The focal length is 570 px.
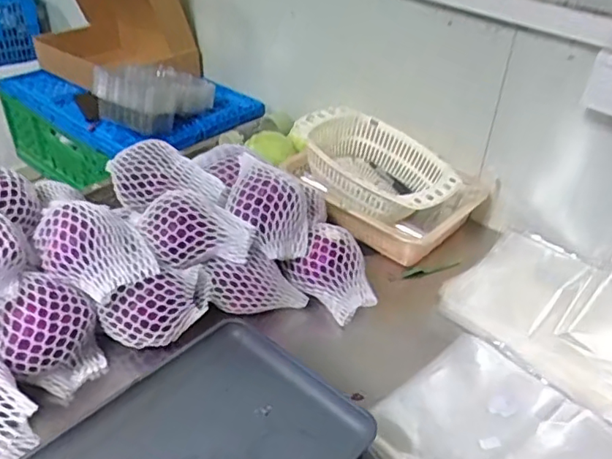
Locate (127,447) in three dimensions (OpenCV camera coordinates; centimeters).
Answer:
(-17.9, 22.0, 58.7)

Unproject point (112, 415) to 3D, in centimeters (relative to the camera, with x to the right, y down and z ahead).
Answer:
(-20.3, 19.5, 61.2)

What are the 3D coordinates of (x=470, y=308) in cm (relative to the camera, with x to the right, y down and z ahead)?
(26.7, 12.8, 91.7)

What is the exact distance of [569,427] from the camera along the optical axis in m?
0.745

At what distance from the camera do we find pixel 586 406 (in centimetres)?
77.0

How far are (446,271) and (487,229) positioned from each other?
0.487 ft

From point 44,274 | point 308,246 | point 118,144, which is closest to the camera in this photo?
point 44,274

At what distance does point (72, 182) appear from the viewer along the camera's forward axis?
1492mm

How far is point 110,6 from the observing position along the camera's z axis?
1.631m

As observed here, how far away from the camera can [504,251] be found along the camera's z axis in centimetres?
103.3

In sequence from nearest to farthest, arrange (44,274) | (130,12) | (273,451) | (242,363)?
(273,451) → (242,363) → (44,274) → (130,12)

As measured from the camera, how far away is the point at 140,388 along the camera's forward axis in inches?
25.19

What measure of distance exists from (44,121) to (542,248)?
1193mm

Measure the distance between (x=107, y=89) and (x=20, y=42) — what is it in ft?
3.255

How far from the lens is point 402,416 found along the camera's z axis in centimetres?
76.2

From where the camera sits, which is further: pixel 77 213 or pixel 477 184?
pixel 477 184

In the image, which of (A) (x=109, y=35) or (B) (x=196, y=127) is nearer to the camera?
(B) (x=196, y=127)

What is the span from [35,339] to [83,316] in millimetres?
68

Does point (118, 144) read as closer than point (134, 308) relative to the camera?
No

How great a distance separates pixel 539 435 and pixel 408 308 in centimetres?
29.4

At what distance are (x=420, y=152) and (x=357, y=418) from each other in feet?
2.012

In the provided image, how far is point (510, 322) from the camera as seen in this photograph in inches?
35.35

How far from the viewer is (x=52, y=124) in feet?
4.659
